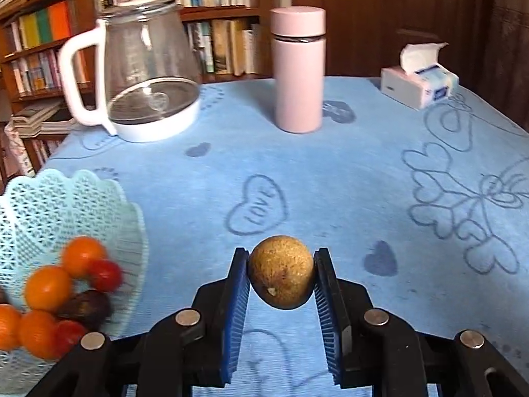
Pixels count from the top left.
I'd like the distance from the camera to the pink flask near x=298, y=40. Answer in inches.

Somewhere near 13.6 in.

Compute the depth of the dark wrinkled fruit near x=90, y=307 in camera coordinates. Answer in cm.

I'd say 17.3 cm.

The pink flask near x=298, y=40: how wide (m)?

Looks like 0.063 m.

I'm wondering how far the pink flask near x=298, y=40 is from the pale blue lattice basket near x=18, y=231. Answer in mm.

The distance is about 367 mm.

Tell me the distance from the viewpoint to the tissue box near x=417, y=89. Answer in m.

The depth is 0.461 m.

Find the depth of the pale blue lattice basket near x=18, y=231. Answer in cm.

Looks like 22.6 cm.

